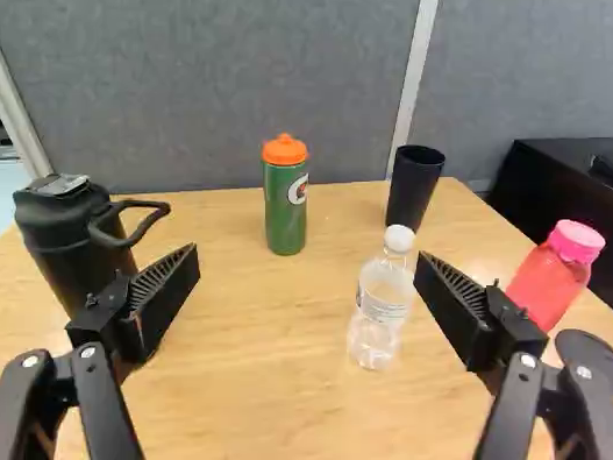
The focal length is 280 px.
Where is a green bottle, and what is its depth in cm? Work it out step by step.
Position in the image: (285, 206)
Endpoints: (264, 194), (307, 194)
Size in pixels = 307 - 264 = 43 px
Actual size ≈ 7.1 cm
Depth = focal length · actual size / size in pixels = 280 · 7.1 / 43 = 46.2 cm
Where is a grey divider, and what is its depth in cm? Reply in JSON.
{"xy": [202, 76], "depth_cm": 59.5}
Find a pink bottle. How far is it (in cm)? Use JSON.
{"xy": [555, 274], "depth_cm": 33.9}
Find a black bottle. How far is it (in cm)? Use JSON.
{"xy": [75, 239], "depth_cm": 23.5}
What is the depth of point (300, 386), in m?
0.339
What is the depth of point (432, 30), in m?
0.618
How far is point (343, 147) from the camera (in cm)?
73.8
